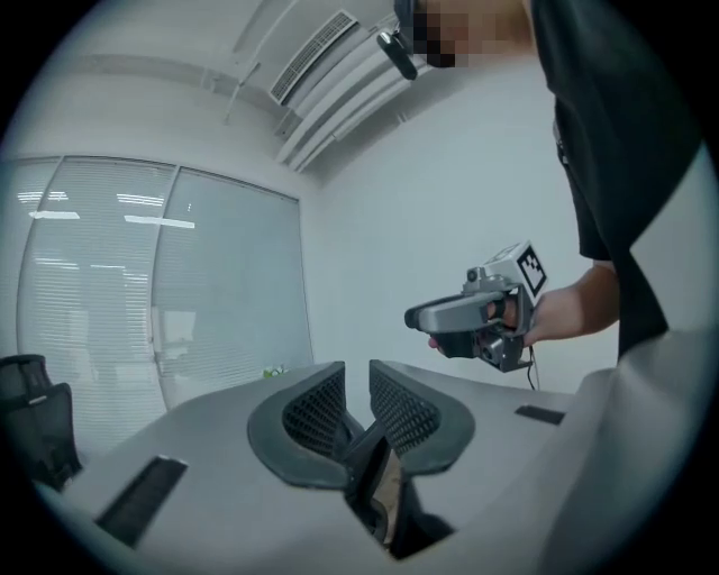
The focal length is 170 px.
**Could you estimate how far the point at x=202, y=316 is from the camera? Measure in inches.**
32.6 inches

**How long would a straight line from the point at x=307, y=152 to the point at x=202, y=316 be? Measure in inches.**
64.5 inches

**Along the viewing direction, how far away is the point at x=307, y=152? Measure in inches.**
52.9 inches

